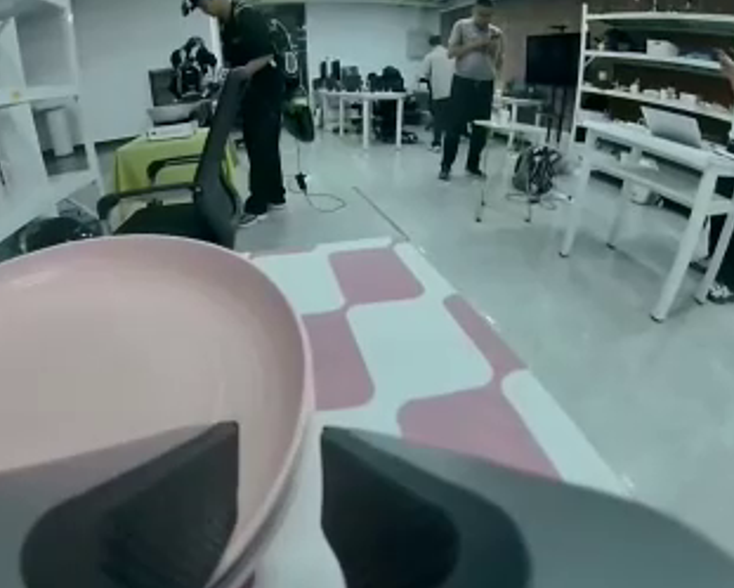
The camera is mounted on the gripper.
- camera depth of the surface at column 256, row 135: 206.0 centimetres
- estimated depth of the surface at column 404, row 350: 22.4 centimetres
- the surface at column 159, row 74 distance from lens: 362.8 centimetres
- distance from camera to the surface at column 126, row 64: 349.1 centimetres
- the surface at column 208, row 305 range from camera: 16.6 centimetres
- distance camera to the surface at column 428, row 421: 18.0 centimetres
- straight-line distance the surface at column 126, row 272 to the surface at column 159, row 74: 516.3 centimetres
